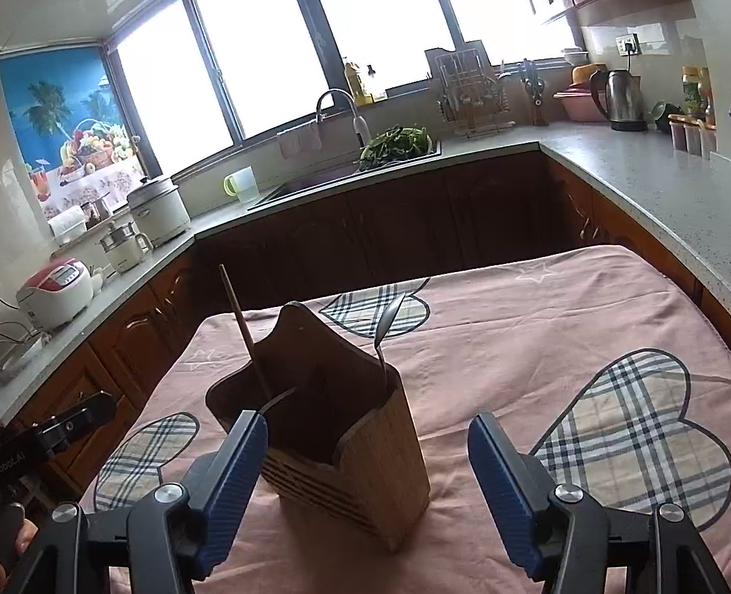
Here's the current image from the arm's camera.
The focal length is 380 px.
Question: Point (511, 229) and point (435, 118): which is further from the camera?
Answer: Point (435, 118)

Question: What's the as-the-crow-flies distance from point (420, 169) to point (201, 13)? No need to be exact. Don't use digits.
Answer: One hundred seventy-eight centimetres

Question: How far is point (377, 94) from me, looking through this camera? No need to be exact. Don't use digits.
Answer: One hundred seventy-one centimetres

Question: Between point (48, 231) and point (201, 13), which is at greater depth?
Answer: Point (201, 13)

Question: How far away from the viewer does point (420, 169) sit? No need to be exact. Don't use digits.
Answer: One hundred twenty-seven centimetres

Question: Quick one: depth of point (118, 571)? No need to be exact. Don't use digits.
Answer: Twenty-seven centimetres

Question: Let me check the distance from point (435, 118) to point (377, 94). No need to be exact. Don't use digits.
Answer: Thirty-two centimetres

